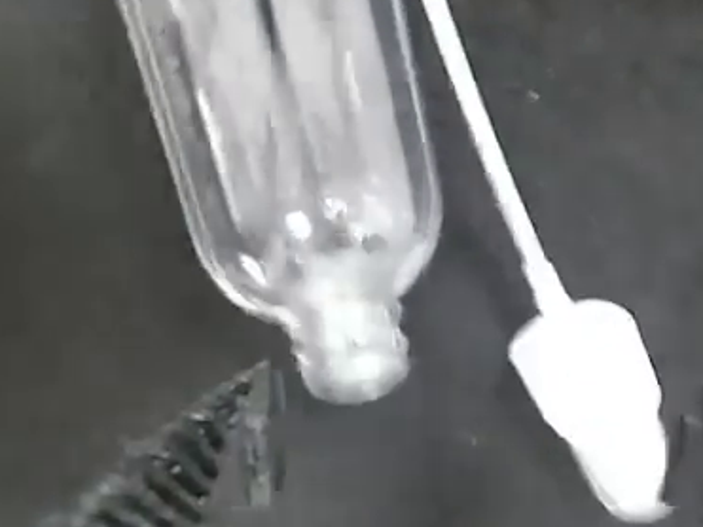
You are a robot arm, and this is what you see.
| range to pixel (612, 251) | 0.179 m |
| pixel (537, 296) distance from viewpoint | 0.177 m |
| camera range to pixel (612, 226) | 0.177 m |
| camera-to-pixel (12, 387) distance | 0.177 m |
| distance camera to pixel (535, 245) | 0.174 m |
